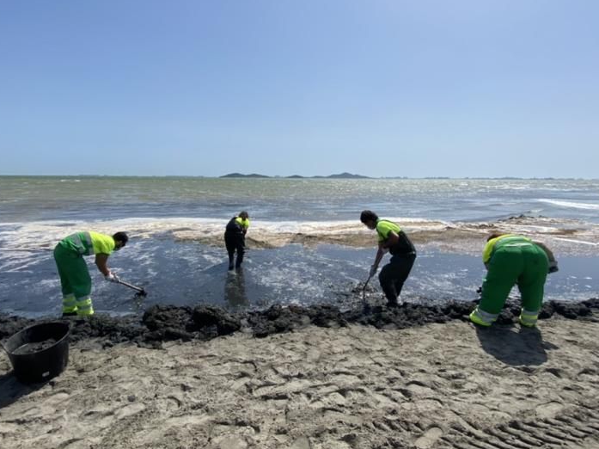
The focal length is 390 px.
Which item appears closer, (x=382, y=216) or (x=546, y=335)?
(x=546, y=335)

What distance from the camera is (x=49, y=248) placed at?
39.4ft

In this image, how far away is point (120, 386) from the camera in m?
4.19

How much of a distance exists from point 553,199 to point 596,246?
112 feet

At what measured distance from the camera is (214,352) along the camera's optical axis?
5.07 m

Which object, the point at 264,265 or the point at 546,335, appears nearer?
the point at 546,335

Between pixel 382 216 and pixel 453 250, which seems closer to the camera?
pixel 453 250

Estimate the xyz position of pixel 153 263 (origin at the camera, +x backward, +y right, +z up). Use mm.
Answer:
(-10526, -3961, -1054)

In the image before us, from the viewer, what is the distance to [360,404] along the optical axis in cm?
388

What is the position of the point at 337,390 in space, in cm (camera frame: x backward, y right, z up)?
(-413, 39, -171)

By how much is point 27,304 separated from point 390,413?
693 cm

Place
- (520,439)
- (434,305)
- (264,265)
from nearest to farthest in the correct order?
(520,439) → (434,305) → (264,265)

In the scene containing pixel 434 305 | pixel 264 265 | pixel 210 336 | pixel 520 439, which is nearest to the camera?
pixel 520 439

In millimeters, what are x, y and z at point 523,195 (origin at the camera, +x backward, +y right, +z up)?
(-52930, 30243, 3917)

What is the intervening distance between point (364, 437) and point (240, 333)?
2.78 meters

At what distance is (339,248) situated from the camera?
42.2 ft

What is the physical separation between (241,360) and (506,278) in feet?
12.6

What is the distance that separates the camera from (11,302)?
7423 millimetres

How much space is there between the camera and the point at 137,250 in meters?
12.1

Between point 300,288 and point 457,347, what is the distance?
385cm

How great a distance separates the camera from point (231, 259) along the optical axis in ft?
32.4

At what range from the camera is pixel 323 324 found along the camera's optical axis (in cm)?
603

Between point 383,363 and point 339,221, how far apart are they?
1550cm
